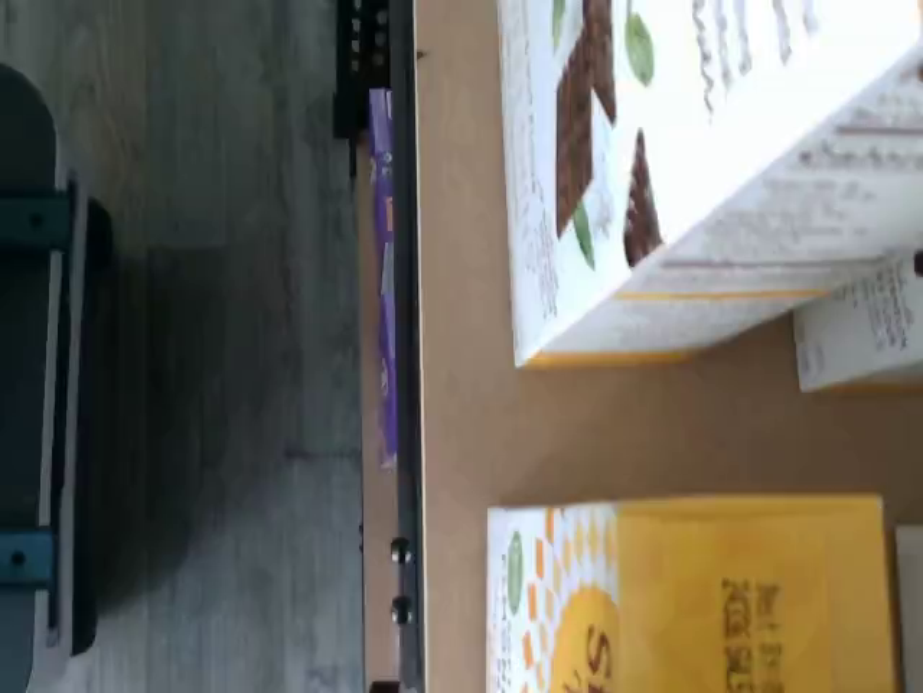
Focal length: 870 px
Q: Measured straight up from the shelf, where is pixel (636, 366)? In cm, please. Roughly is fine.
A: It's 0 cm up.
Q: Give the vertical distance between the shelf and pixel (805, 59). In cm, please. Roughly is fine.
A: It's 18 cm up.
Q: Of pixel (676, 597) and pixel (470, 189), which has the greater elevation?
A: Pixel (676, 597) is higher.
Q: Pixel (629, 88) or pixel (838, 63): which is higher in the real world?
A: Pixel (838, 63) is higher.
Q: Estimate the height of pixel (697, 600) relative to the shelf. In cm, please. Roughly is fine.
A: It's 14 cm up.
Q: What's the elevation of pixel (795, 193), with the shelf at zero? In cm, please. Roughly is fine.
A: Its height is 16 cm.
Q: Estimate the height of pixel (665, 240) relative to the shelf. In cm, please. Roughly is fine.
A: It's 13 cm up.
